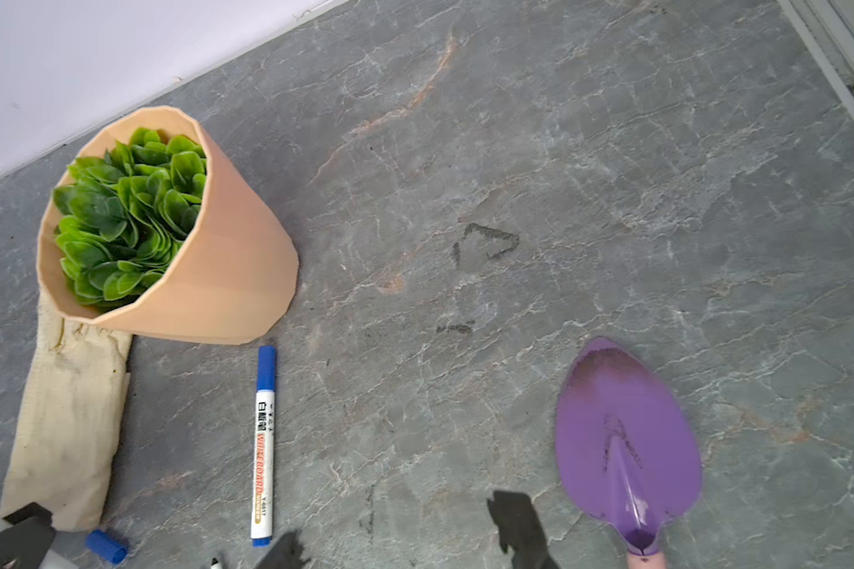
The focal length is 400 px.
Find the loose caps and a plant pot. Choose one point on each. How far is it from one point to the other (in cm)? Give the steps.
Loose caps: pixel (107, 546), depth ≈ 31.6 cm
Plant pot: pixel (227, 264), depth ≈ 24.5 cm
Gap across the image ≈ 23.8 cm
Depth gap = 31.6 - 24.5 = 7.1 cm
Straight-line distance = √(gap across the image² + depth gap²) = √(23.8² + 7.1²) = 24.8 cm
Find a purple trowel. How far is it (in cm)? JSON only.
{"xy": [629, 440], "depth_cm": 21.3}
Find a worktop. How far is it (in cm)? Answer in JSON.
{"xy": [629, 172], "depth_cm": 27.5}
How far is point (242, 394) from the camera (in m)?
0.325
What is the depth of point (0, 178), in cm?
52.3
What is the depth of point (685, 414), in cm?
23.1
